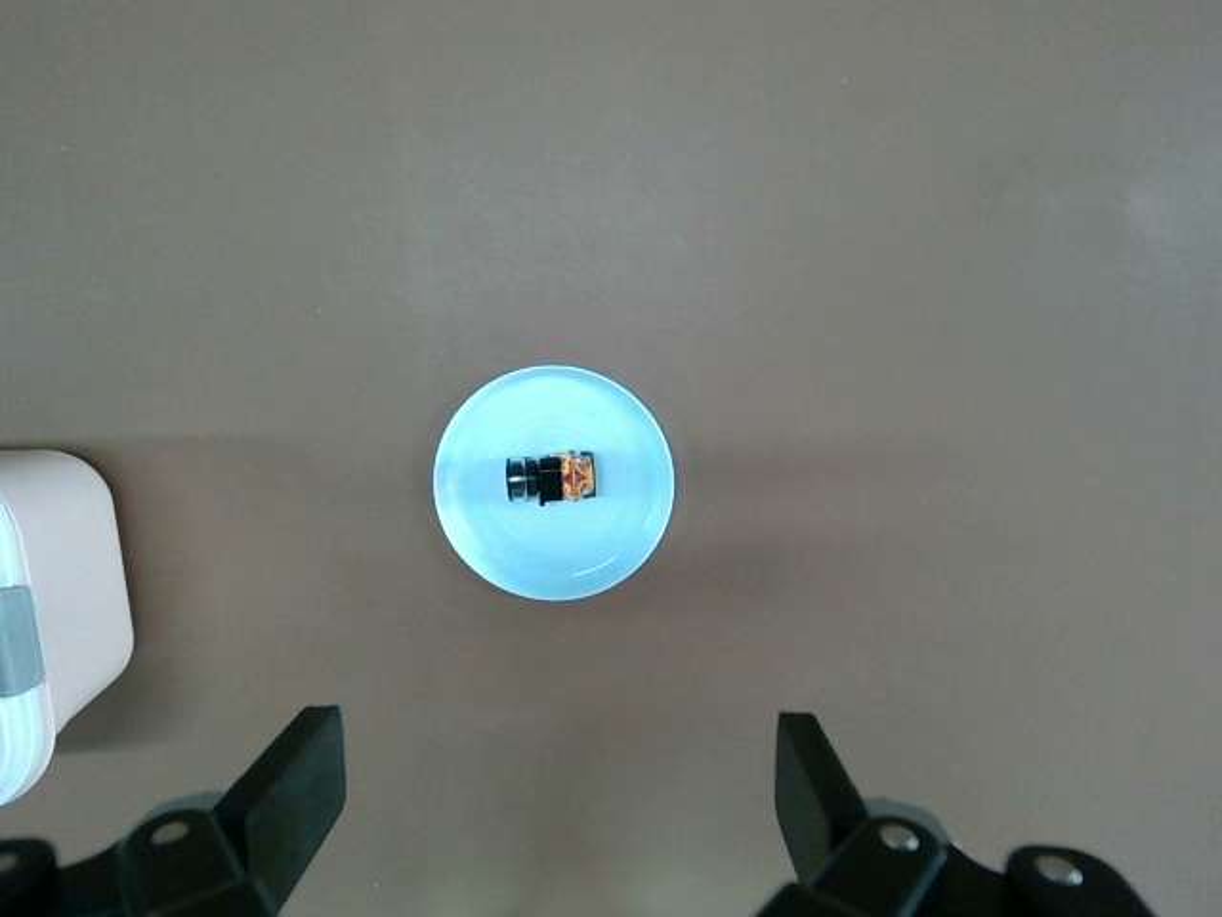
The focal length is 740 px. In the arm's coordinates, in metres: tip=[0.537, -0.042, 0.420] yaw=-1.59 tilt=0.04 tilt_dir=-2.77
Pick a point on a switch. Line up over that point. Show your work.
Switch: pixel (554, 478)
Where the gripper would land: (589, 462)
Offset right in the image ≈ -0.026 m
Offset up in the image ≈ -0.010 m
Image right, in the arm's axes = (cos(yaw), sin(yaw)) = (cos(-1.59), sin(-1.59)) = (-0.019, -1.000)
Image up, in the arm's axes = (-sin(yaw), cos(yaw)) = (1.000, -0.019)
Move = offset right × image right + offset up × image up = -0.026 × (-0.019, -1.000) + (-0.010) × (1.000, -0.019) = (-0.010, 0.026) m
New position = tip + move = (0.537, -0.042) + (-0.010, 0.026) = (0.527, -0.016) m
Distance to move = √((-0.010)² + 0.026²) = 0.028 m
Lined up before the move (within 0.02 m)? 0.028 ≥ 0.02, so no
